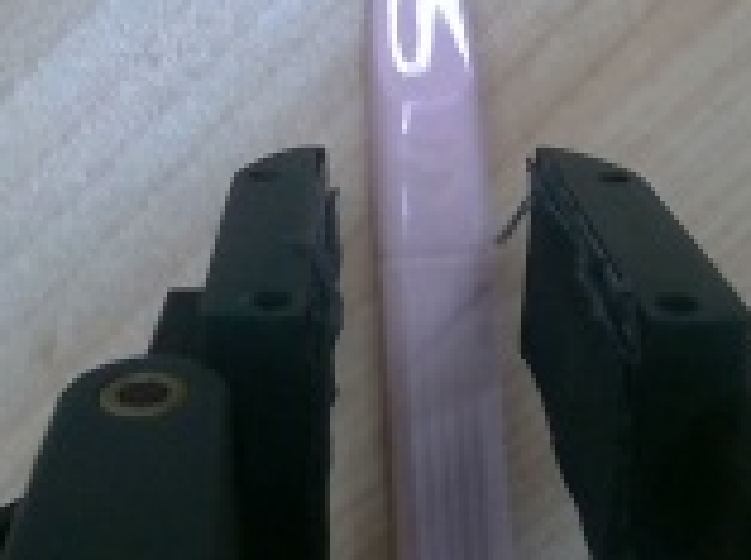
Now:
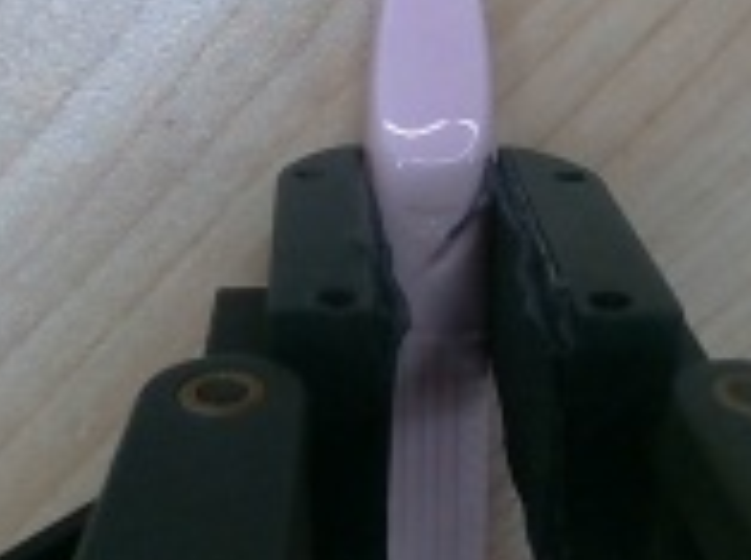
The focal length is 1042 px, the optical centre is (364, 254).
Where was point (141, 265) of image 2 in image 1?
[122, 197]
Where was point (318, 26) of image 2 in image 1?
out of view
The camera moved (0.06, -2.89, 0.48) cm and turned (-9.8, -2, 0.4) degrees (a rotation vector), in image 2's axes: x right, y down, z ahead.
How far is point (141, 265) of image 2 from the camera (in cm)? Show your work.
In image 1: (122, 197)
Lens distortion: small
Without the rotation = (122, 197) rotated by (9.8, 2, -0.4) degrees = (154, 17)
Parallax in y = 17 − 265 = -248 px
Pixels from centre = 17 − 254 = -237 px
Depth = (focal length × move down − pixels from centre × move ahead) ÷ parallax = (1042 × (-2.89) − (-237) × 0.48) ÷ (-248) = (-3011.38 − (-113.76)) ÷ (-248) = -2897.62 ÷ (-248) = 11.7 cm
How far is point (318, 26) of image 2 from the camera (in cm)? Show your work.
In image 1: out of view, so can't triangulate
Estimated depth ≈ 11.4 cm
